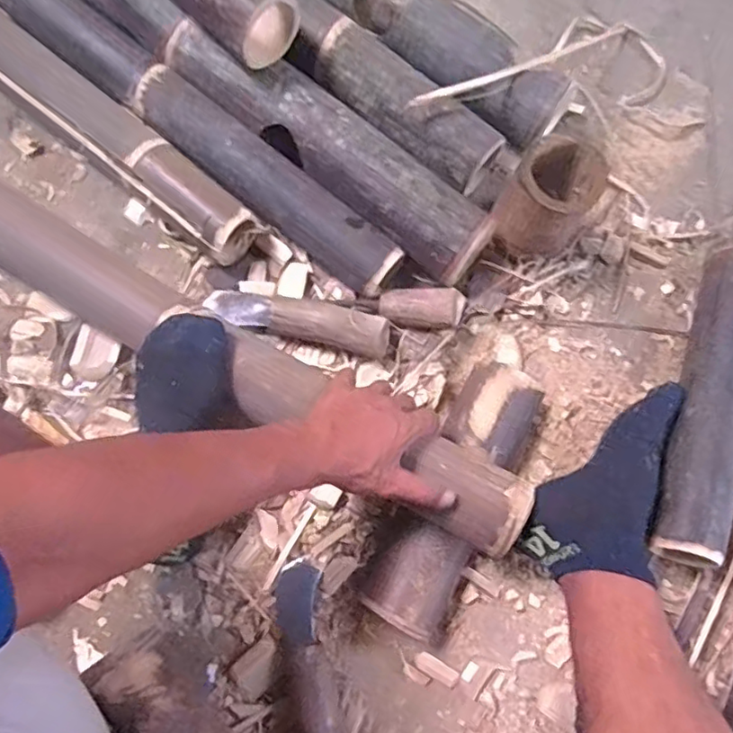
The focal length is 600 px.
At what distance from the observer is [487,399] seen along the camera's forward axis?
1.993 feet

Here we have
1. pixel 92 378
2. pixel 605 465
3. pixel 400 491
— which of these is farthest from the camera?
pixel 92 378

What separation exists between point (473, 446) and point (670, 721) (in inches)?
10.92

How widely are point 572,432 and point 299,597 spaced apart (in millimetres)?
339

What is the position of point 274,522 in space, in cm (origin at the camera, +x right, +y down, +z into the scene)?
(-9.6, 16.4, 61.4)

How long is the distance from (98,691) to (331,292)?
44.7cm

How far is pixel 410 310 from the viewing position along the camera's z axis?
2.088 ft

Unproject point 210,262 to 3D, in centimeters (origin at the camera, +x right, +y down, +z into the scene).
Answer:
(-17.4, -11.3, 67.9)

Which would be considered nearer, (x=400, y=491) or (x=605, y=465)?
(x=400, y=491)

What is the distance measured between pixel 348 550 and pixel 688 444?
0.35m

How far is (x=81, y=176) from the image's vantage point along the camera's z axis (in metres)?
0.71

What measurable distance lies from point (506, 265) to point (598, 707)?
44.6 centimetres

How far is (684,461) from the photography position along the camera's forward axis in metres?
0.57

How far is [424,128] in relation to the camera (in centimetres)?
66.5

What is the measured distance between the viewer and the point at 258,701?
56.0cm

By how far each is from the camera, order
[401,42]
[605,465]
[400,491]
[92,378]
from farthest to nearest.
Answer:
1. [401,42]
2. [92,378]
3. [605,465]
4. [400,491]

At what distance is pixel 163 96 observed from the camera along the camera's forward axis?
0.68 meters

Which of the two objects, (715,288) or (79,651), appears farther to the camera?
(715,288)

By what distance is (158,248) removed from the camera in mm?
692

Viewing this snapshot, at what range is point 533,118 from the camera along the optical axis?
2.237 feet

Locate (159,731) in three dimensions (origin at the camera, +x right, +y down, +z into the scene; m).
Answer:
(-0.179, 0.315, 0.492)

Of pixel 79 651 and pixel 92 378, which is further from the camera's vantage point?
pixel 92 378
